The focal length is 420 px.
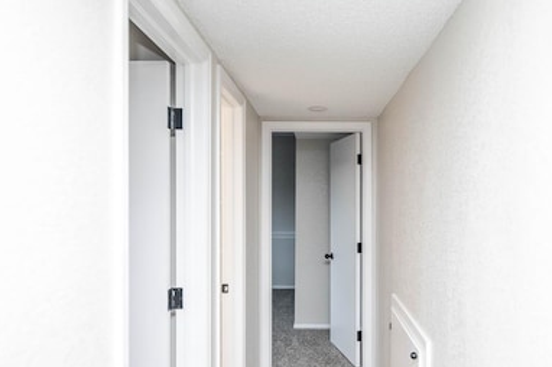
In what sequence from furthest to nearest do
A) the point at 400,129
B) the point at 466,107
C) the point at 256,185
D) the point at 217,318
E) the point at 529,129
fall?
the point at 256,185, the point at 400,129, the point at 217,318, the point at 466,107, the point at 529,129

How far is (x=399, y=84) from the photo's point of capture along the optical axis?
2.49 metres

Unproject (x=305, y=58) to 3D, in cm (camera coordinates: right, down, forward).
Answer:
(15, -60, 206)

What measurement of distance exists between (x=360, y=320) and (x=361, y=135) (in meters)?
1.63

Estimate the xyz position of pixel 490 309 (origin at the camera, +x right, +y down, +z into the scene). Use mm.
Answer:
(612, 360, 1121)

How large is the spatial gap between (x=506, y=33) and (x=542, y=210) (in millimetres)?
492

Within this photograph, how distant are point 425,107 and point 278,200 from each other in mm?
5370

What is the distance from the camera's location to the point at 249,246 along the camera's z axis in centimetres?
310

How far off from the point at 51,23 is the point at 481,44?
1.11m

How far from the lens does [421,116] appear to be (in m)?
2.02

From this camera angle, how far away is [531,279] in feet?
2.96

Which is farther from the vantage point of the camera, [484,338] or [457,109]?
[457,109]

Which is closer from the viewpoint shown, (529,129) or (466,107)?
(529,129)

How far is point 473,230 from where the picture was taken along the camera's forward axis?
1278mm

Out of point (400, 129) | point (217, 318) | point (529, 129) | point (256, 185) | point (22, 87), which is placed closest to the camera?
point (22, 87)

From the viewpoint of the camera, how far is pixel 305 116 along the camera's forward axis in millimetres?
3487

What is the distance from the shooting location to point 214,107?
211 cm

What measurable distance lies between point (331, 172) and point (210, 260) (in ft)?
8.41

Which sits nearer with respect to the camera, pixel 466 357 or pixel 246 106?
pixel 466 357

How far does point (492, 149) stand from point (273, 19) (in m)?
0.95

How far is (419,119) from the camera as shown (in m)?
2.05

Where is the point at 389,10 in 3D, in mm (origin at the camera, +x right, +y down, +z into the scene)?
(413, -616, 1505)

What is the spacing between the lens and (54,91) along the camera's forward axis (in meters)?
0.86
